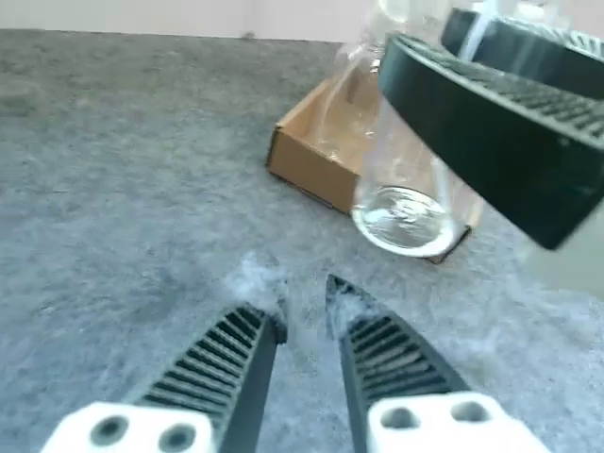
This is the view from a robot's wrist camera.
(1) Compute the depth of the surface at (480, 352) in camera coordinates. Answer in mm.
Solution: Approximately 272 mm
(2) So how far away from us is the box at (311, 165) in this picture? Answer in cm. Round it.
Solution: Approximately 30 cm
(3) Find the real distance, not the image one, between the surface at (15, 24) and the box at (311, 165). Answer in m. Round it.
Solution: Approximately 0.29 m
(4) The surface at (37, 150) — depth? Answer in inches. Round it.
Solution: Approximately 11 in
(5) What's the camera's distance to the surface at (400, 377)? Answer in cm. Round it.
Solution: Approximately 9 cm
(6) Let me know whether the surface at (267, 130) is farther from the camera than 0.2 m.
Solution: Yes
